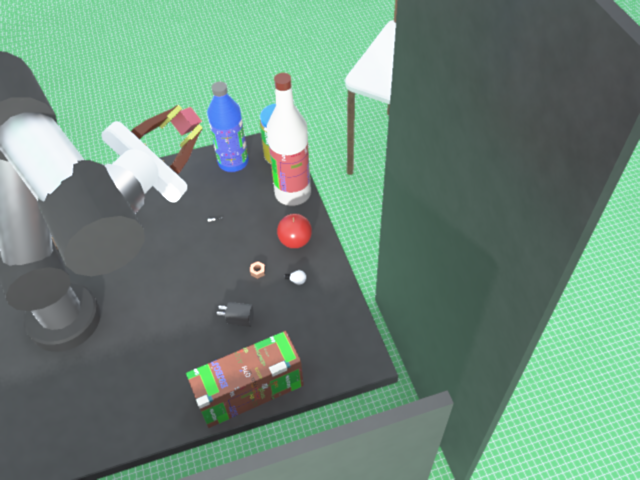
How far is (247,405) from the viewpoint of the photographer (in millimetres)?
1097

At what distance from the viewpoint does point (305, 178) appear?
4.367ft

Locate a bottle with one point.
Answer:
(288,146)

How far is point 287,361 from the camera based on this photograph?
1062mm

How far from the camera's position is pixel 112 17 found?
3316mm

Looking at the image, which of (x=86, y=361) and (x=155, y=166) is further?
(x=86, y=361)

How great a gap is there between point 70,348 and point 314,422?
102.7 cm

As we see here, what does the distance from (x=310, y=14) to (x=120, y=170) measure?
264.9 cm

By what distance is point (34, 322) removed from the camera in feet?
3.89

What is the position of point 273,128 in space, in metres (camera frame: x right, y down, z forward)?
(-0.086, -0.205, 1.226)

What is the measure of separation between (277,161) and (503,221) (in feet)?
1.43

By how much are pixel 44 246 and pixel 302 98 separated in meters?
2.03

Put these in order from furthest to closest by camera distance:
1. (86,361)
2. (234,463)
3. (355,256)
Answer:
(355,256) → (86,361) → (234,463)

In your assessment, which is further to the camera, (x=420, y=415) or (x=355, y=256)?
(x=355, y=256)

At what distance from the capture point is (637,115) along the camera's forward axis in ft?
2.48

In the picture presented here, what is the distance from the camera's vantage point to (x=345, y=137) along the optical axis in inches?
109.15

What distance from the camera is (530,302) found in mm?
1148

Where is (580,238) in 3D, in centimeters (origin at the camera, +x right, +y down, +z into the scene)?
(36.9, -0.2, 94.4)

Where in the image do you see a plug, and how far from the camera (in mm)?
(238,314), 1182 mm
